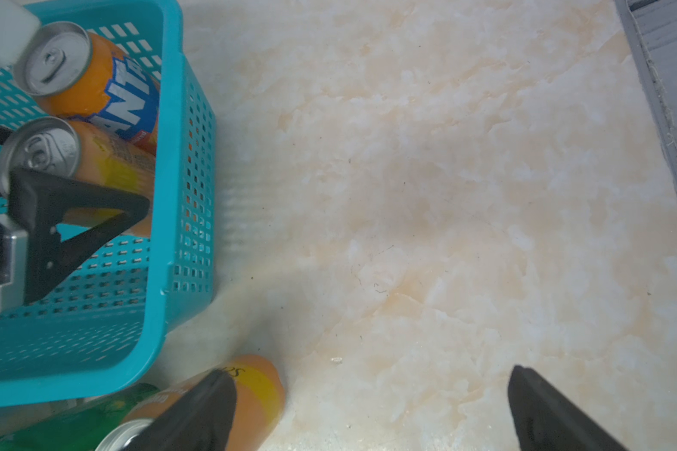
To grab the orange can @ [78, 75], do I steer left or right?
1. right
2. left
2

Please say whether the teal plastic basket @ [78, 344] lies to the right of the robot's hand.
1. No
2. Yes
1

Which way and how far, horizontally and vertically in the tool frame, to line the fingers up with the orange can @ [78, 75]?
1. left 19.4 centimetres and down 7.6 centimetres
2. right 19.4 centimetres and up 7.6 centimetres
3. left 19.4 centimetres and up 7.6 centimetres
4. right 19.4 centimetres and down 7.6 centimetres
3

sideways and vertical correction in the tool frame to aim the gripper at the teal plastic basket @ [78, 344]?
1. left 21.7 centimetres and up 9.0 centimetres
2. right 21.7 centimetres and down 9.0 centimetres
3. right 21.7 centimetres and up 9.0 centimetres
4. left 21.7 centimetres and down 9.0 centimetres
4

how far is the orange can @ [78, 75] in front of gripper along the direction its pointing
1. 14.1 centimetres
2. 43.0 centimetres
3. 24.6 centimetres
1

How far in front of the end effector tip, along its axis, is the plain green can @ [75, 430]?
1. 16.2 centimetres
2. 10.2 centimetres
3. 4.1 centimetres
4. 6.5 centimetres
3

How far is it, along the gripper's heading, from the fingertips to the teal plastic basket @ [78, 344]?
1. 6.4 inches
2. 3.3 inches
2

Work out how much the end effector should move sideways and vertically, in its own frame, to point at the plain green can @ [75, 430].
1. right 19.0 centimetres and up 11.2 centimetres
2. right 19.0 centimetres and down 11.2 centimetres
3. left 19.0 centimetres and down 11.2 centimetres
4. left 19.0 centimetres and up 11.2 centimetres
3

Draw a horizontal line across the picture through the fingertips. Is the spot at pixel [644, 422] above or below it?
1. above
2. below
2

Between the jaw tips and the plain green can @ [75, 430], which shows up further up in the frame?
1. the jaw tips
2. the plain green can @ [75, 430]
1

